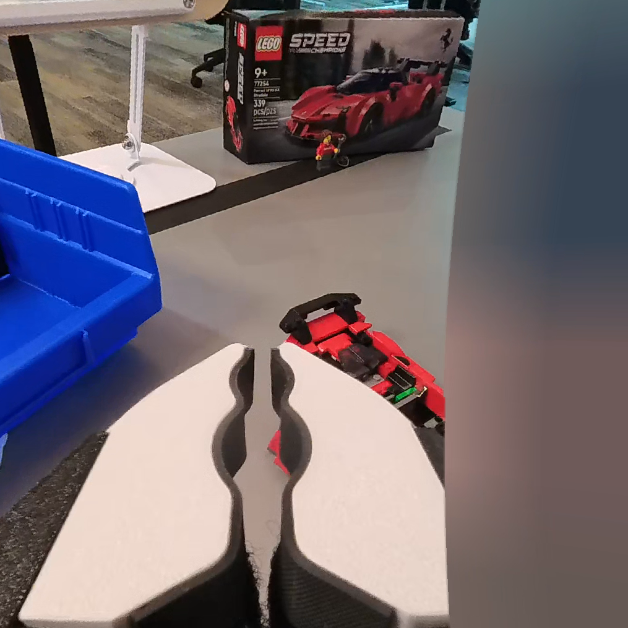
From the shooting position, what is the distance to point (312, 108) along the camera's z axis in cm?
61.7

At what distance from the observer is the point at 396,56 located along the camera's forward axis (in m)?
0.629

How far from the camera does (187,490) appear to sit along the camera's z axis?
0.254 ft

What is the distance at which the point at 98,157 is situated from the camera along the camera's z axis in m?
0.576

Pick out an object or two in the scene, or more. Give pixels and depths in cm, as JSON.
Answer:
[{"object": "red car", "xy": [366, 354], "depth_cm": 31.6}]

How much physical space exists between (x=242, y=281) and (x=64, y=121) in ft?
8.788

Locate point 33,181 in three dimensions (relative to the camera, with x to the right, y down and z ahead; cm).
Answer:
(-18.3, -8.3, 32.0)

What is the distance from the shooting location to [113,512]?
0.237ft

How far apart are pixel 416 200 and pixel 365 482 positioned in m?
0.540

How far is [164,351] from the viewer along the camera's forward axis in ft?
1.113

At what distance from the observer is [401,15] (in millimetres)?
612

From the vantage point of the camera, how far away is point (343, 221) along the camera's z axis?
0.530 meters

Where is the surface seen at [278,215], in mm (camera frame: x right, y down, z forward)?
(-40, -95, 526)
